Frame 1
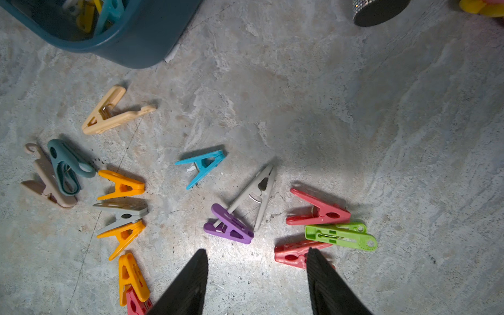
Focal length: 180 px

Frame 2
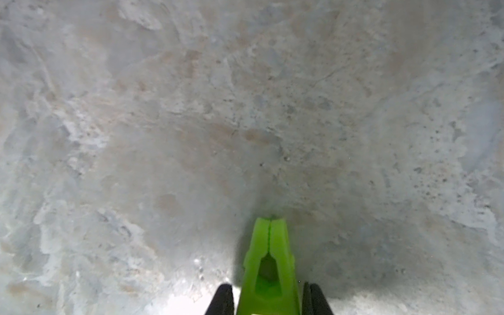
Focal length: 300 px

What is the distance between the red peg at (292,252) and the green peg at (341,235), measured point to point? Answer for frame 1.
approximately 1.7 inches

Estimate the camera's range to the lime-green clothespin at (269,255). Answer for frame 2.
approximately 3.8 inches

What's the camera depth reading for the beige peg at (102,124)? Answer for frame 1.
approximately 7.1 inches

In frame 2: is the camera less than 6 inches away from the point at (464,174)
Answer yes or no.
yes

